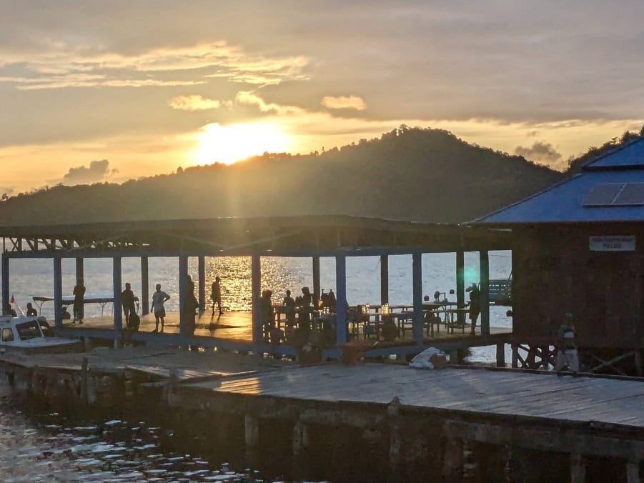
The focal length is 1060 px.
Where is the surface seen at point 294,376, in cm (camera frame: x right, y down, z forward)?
(-76, 368, 2901)

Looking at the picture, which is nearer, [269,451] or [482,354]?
[269,451]

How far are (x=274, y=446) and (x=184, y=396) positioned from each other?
2.68 metres

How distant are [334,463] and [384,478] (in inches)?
74.0

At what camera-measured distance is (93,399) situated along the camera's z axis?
1378 inches

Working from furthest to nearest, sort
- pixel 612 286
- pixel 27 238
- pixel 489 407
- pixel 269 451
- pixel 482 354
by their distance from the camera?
pixel 482 354 > pixel 27 238 > pixel 612 286 > pixel 269 451 > pixel 489 407

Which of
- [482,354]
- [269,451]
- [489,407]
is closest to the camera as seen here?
[489,407]

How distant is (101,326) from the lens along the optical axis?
1763 inches

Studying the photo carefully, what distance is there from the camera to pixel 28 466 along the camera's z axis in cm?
2739

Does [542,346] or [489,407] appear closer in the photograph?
[489,407]

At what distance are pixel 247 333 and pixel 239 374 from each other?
28.2ft

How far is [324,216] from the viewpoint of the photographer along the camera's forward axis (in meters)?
32.9

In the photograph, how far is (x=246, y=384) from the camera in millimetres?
28185

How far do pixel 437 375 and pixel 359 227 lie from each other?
6.55 meters

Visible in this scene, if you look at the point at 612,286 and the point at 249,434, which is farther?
the point at 612,286

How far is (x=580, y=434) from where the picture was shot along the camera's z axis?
20.6 m

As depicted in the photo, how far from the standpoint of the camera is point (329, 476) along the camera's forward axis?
81.6 feet

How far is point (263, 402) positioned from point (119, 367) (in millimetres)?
9510

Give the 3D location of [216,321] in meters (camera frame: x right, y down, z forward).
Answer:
(-4.16, 3.18, 42.23)

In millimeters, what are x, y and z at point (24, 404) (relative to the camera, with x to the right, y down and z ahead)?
(-10458, 5742, 37626)

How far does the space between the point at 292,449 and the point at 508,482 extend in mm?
5822

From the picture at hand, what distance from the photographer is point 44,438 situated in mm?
31162

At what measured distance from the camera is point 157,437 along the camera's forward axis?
30.5 metres
